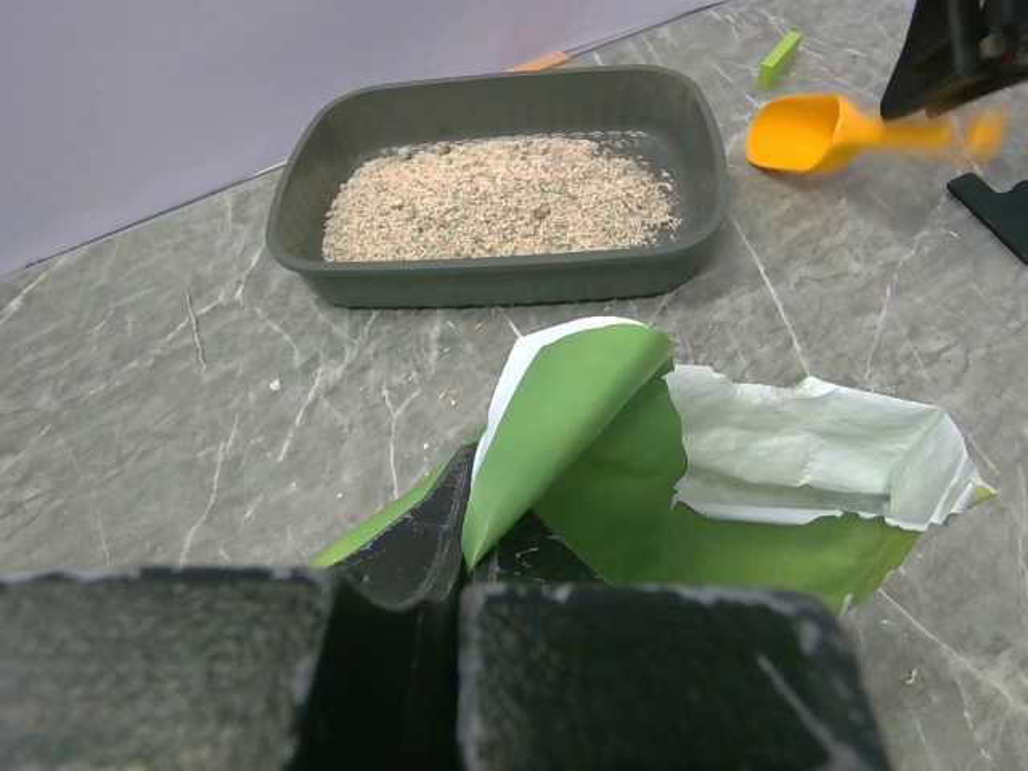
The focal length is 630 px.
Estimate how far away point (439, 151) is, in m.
0.615
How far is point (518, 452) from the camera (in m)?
0.100
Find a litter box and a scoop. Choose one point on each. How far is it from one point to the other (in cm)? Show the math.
Litter box: pixel (659, 116), depth ≈ 58.0 cm
Scoop: pixel (808, 132), depth ≈ 51.7 cm
Offset across the image ≈ 11.6 cm
Depth offset = 58.0 − 51.7 = 6.3 cm
Distance = √(offset across the image² + depth offset²) = √(11.6² + 6.3²) = 13.2 cm
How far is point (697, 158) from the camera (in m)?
0.525
